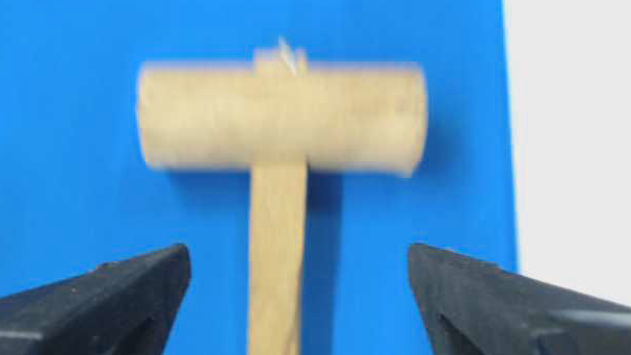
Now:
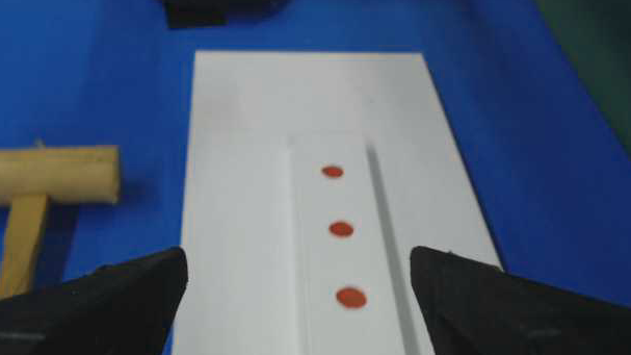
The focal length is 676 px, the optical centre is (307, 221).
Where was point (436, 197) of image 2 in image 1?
out of view
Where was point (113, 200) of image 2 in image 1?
[408, 170]
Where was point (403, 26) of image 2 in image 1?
out of view
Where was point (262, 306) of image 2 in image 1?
out of view
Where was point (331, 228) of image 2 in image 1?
out of view
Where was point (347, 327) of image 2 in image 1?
out of view
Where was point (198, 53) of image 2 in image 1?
out of view
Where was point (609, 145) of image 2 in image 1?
out of view
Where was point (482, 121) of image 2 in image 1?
out of view
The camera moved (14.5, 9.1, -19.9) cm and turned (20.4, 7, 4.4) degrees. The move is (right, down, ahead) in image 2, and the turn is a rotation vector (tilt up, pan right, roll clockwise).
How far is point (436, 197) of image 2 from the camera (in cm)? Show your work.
In image 1: out of view, so can't triangulate
Depth by eye ≈ 49.8 cm
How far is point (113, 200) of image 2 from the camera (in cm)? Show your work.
In image 1: (408, 170)
Lens distortion: small
Without the rotation = (408, 170) rotated by (-20.4, -7, -4.4) degrees = (331, 410)
Shift in x = 331 - 113 = 218 px
Pixels from centre = 331 - 307 = 24 px
Depth = (focal length * move right - pixels from centre * move ahead) / shift = (676 * 14.5 - 24 * (-19.9)) / 218 = (9802 - (-477.6)) / 218 = 10279.6 / 218 = 47.2 cm
